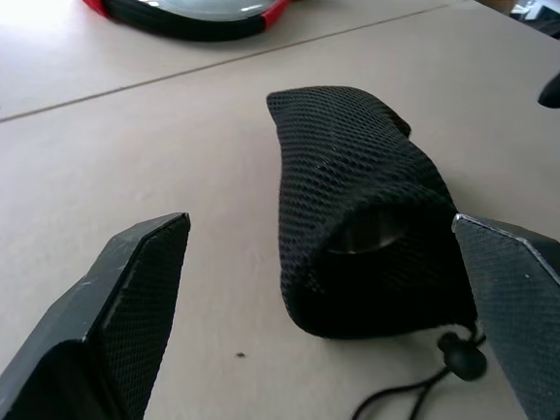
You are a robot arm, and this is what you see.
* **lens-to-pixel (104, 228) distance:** 15.9 centimeters
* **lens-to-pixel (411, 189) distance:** 14.2 centimeters
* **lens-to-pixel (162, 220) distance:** 9.1 centimeters
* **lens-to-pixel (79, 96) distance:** 21.4 centimeters
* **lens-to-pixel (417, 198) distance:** 13.9 centimeters
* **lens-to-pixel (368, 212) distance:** 14.0 centimeters
